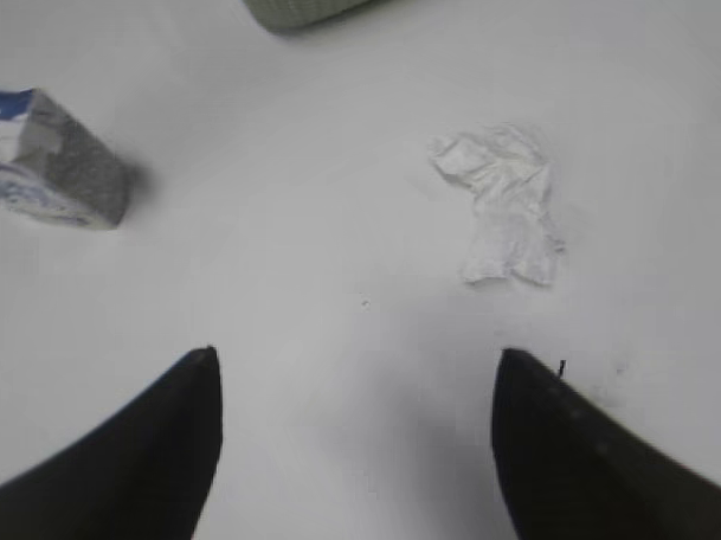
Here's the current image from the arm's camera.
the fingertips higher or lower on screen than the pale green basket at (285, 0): Lower
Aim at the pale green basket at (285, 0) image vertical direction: Up
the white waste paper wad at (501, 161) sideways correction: 8.6 cm right
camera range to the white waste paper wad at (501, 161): 32.9 cm
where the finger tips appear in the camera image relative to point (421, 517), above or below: Above
